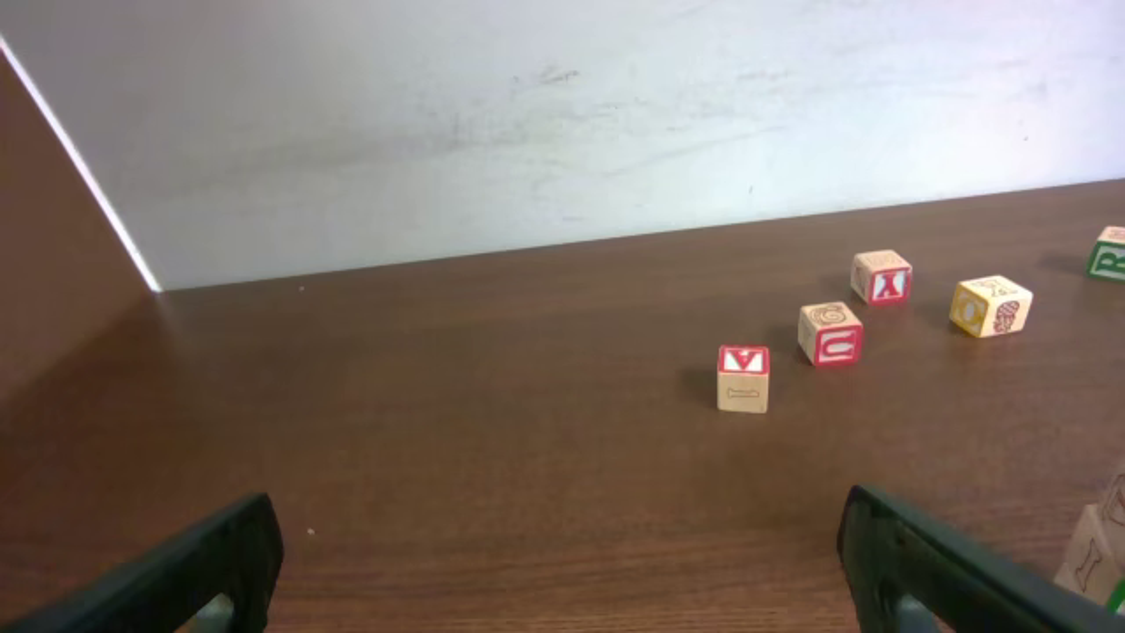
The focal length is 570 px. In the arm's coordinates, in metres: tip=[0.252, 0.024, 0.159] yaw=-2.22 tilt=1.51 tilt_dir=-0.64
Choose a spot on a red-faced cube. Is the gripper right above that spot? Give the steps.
Red-faced cube: pixel (881, 269)
Where the gripper would land: below the picture
Gap right in the picture ~ 0.223 m
Gap up in the picture ~ 0.326 m
Picture right, in the arm's axes = (cos(yaw), sin(yaw)) = (cos(-2.22), sin(-2.22)) = (-0.605, -0.797)
Picture up, in the arm's axes = (-sin(yaw), cos(yaw)) = (0.797, -0.605)
Move = gap right * picture right + gap up * picture up = 0.223 * (-0.605, -0.797) + 0.326 * (0.797, -0.605) = (0.125, -0.375) m
Goal = tip + move = (0.252, 0.024) + (0.125, -0.375) = (0.377, -0.351) m
Distance to move = sqrt(0.125**2 + (-0.375)**2) = 0.395 m
Lined up (within 0.02 m)? 0.395 >= 0.02, so no
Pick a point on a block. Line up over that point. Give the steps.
Block: pixel (990, 308)
Where the gripper would land: below the picture
Gap right in the picture ~ 0.267 m
Gap up in the picture ~ 0.264 m
Picture right, in the arm's axes = (cos(yaw), sin(yaw)) = (cos(-2.22), sin(-2.22)) = (-0.605, -0.797)
Picture up, in the arm's axes = (-sin(yaw), cos(yaw)) = (0.797, -0.605)
Move = gap right * picture right + gap up * picture up = 0.267 * (-0.605, -0.797) + 0.264 * (0.797, -0.605) = (0.049, -0.373) m
Goal = tip + move = (0.252, 0.024) + (0.049, -0.373) = (0.301, -0.349) m
Distance to move = sqrt(0.049**2 + (-0.373)**2) = 0.376 m
Lined up before the move (within 0.02 m)? 0.376 >= 0.02, so no
